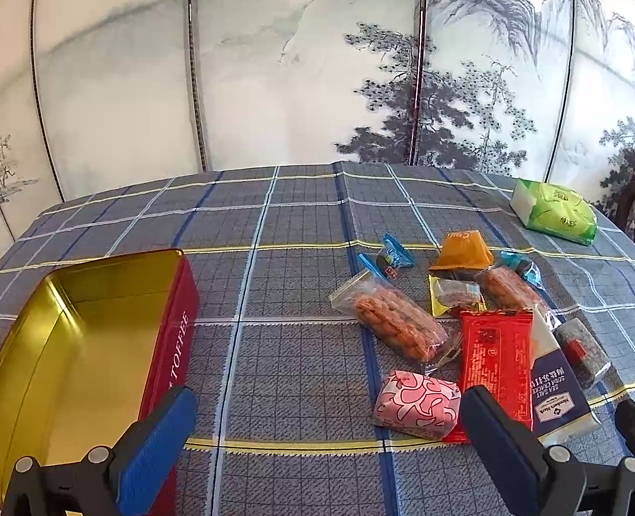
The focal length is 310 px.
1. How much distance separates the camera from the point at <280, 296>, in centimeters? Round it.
The point at <280, 296> sits about 28 cm away.
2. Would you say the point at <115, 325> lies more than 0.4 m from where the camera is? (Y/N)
N
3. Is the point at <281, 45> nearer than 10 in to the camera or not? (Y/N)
N
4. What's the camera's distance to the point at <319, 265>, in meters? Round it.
0.32 m from the camera.
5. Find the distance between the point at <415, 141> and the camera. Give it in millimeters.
I'd estimate 690 mm.
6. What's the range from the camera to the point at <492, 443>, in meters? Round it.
Maybe 0.07 m.
